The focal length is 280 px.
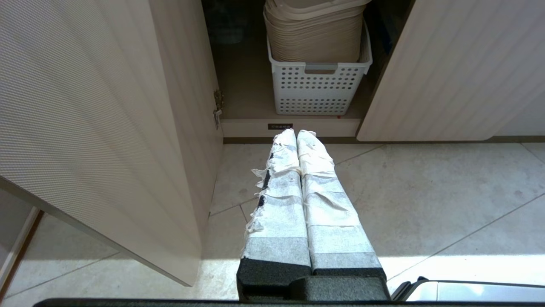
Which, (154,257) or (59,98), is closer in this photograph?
(59,98)

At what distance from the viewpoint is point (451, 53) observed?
0.575 meters

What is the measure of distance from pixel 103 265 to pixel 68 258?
0.095 metres

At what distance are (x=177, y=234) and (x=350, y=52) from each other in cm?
59.7

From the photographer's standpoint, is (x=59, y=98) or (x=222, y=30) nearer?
(x=59, y=98)

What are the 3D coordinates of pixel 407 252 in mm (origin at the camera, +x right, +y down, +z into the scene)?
(345, 245, 708)

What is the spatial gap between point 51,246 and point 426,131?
1.074 m

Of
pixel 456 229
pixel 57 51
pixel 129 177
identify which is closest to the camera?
pixel 57 51

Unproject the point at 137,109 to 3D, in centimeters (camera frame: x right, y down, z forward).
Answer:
(-15.9, -5.5, 31.9)

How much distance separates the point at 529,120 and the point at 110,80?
1.035m

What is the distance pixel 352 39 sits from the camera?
0.689 meters

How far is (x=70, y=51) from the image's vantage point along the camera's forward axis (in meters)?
0.211

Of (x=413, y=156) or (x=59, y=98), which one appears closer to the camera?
(x=59, y=98)

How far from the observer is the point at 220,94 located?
2.491ft

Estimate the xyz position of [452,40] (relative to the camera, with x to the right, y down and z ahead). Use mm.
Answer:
(358, -234, 547)

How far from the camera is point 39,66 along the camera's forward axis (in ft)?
0.611

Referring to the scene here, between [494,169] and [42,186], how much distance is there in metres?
1.064

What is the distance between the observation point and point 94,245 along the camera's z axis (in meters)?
0.704

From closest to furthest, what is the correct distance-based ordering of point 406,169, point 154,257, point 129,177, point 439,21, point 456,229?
point 129,177 < point 154,257 < point 439,21 < point 456,229 < point 406,169

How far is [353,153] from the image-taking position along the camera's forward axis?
0.880m

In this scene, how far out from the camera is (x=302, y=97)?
31.22 inches

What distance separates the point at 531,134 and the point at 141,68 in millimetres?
1102

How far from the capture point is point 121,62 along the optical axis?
283 millimetres
